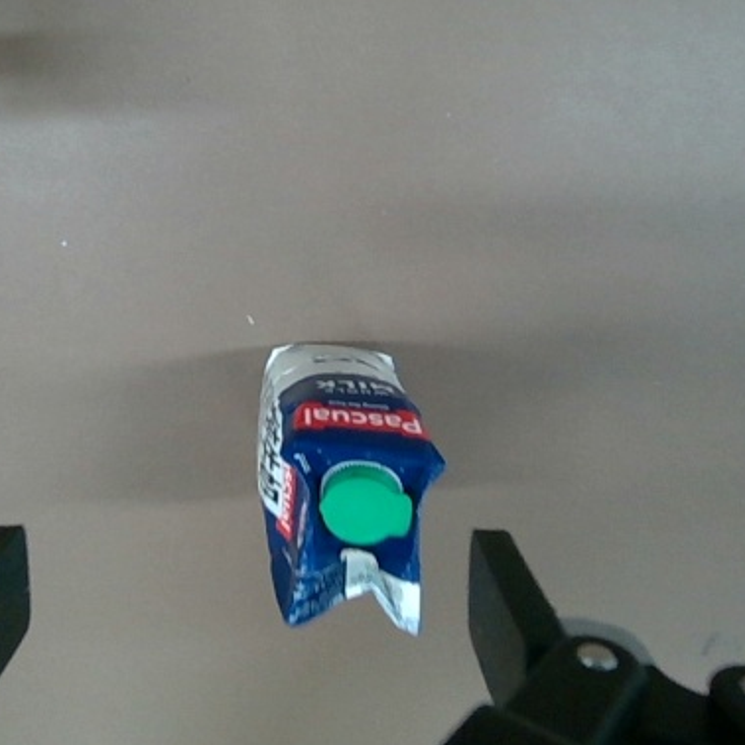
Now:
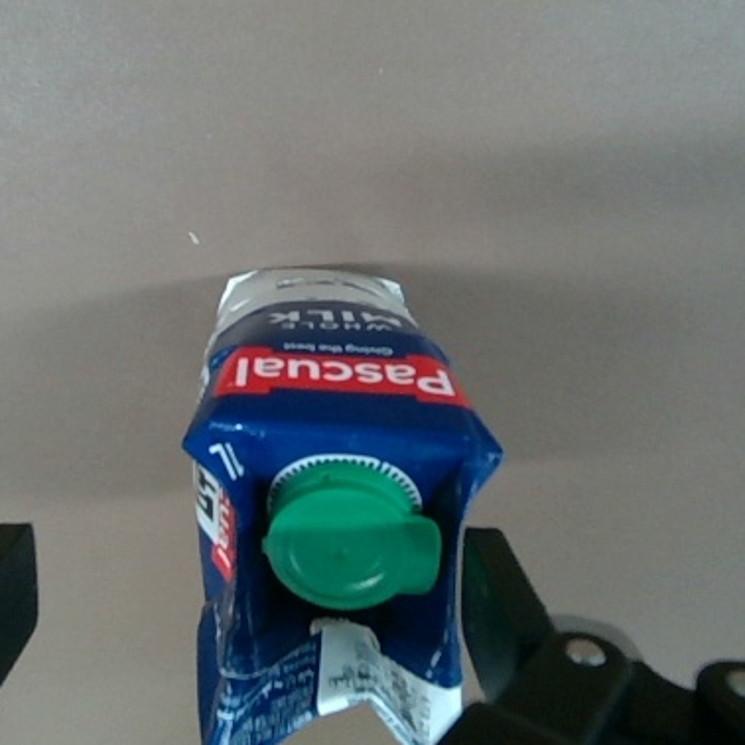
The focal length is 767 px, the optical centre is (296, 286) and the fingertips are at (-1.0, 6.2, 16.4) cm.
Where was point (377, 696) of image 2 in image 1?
[376, 586]
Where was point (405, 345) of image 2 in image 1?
[395, 404]
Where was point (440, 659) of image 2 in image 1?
[410, 569]
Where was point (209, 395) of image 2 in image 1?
[289, 428]
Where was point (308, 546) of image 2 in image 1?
[342, 509]
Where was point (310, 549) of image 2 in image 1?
[343, 511]
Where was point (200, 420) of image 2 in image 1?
[287, 442]
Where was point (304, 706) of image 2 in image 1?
[338, 593]
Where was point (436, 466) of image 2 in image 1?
[411, 469]
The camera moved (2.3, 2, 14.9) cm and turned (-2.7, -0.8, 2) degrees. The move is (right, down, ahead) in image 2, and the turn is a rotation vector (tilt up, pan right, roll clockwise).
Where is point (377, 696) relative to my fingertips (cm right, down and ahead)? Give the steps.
In image 1: (376, 586)
Lens distortion: small
Without the rotation = (376, 586) rotated by (2.7, 0.8, -2) degrees = (395, 542)
Parallax in y = 542 - 696 = -154 px
Pixels from centre = 542 - 286 = 256 px
Depth = (focal length · move down - pixels from centre · move ahead) / parallax = (767 · 2 - 256 · 14.9) / (-154) = (1534 - 3814.4) / (-154) = -2280.4 / (-154) = 14.8 cm
Right of the camera = (x - centre x) · depth / focal length = (377 - 296) · 14.8 / 767 = 1.6 cm
Down from the camera = (y - centre y) · depth / focal length = (696 - 286) · 14.8 / 767 = 7.9 cm
From the fingertips = (right, down, depth) - fingertips = (1.6, 7.9, 14.8) - (-1.0, 6.2, 16.4) = (2.6, 1.7, -1.6) cm
If I closed now, would that point be between the fingertips? maybe
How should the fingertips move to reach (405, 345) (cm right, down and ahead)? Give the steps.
In image 1: (395, 404)
Lens distortion: small
Without the rotation = (395, 404) rotated by (2.7, 0.8, -2) degrees = (409, 364)
Parallax in y = 364 - 345 = 19 px
Pixels from centre = 364 - 286 = 78 px
Depth = (focal length · move down - pixels from centre · move ahead) / parallax = (767 · 2 - 78 · 14.9) / 19 = (1534 - 1162.2) / 19 = 371.8 / 19 = 19.6 cm
Right of the camera = (x - centre x) · depth / focal length = (405 - 296) · 19.6 / 767 = 2.8 cm
Down from the camera = (y - centre y) · depth / focal length = (345 - 286) · 19.6 / 767 = 1.5 cm
From the fingertips = (right, down, depth) - fingertips = (2.8, 1.5, 19.6) - (-1.0, 6.2, 16.4) = (3.8, -4.7, 3.2) cm
If I closed now, would that point be between the fingertips? no
